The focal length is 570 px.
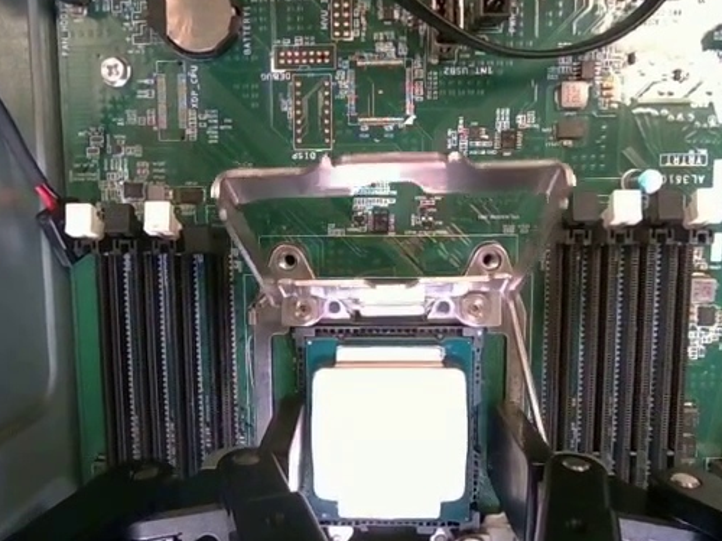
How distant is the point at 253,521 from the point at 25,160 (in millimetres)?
110

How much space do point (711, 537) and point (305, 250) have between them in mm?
110

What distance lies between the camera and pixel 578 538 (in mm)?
81

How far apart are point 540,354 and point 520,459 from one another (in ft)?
0.151

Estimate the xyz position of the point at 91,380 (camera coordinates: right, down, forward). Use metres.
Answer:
(-0.078, 0.032, 0.164)

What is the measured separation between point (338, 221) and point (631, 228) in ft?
0.249

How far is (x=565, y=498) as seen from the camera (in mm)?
93

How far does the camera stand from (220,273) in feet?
0.522

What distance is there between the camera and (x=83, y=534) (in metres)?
0.083

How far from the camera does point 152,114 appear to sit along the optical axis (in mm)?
156

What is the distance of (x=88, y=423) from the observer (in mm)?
166

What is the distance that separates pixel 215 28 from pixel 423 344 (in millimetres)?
101

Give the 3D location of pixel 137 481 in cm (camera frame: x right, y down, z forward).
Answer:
(-3.9, 3.7, 9.9)

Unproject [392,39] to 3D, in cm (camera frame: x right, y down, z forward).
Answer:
(0.8, -6.2, 15.2)

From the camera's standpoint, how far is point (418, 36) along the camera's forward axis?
15.2cm

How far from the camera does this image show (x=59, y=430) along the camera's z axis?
16.1 cm

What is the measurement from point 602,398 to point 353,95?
4.28 inches

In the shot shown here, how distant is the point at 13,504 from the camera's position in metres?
0.142

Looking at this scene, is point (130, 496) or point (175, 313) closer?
point (130, 496)

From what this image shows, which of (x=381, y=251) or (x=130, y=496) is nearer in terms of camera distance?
(x=130, y=496)
